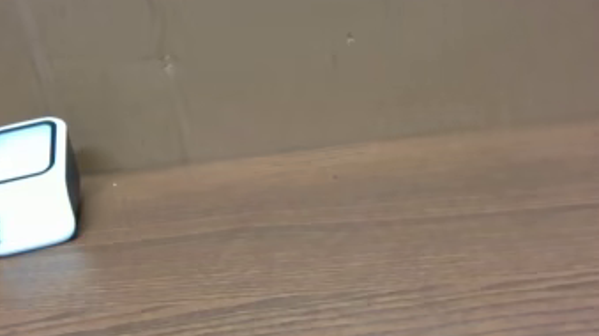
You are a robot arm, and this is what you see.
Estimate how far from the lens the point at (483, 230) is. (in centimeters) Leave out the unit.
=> 45
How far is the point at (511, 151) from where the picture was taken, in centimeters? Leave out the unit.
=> 57
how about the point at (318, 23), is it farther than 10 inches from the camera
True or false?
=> True.
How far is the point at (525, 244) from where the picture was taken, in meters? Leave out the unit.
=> 0.43
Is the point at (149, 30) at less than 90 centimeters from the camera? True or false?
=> True.
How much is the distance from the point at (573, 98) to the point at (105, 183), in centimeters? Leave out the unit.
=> 50
